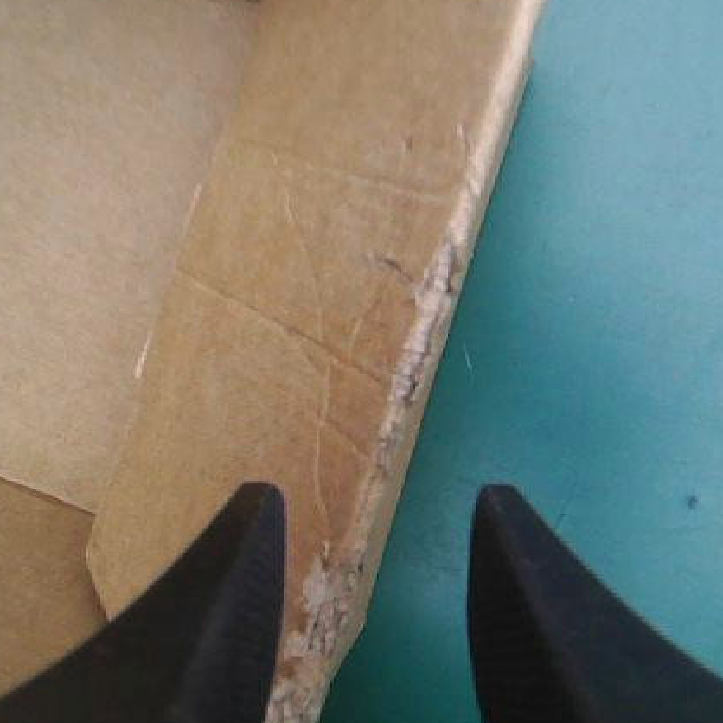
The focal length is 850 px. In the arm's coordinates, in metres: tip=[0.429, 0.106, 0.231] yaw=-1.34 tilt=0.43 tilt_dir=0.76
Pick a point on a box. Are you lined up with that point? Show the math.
Box: pixel (151, 198)
Spot straight below the gripper: (474, 429)
Error right in the picture ≈ -0.107 m
Error up in the picture ≈ 0.071 m
Picture right, in the arm's axes = (cos(yaw), sin(yaw)) = (cos(-1.34), sin(-1.34)) = (0.229, -0.973)
Picture up, in the arm's axes = (-sin(yaw), cos(yaw)) = (0.973, 0.229)
Move = error right · picture right + error up · picture up = -0.107 · (0.229, -0.973) + 0.071 · (0.973, 0.229) = (0.045, 0.120) m
Goal = tip + move = (0.429, 0.106) + (0.045, 0.120) = (0.474, 0.226) m
Length of the move = √(0.045² + 0.120²) = 0.128 m
Lined up (within 0.02 m)? 0.128 ≥ 0.02, so no
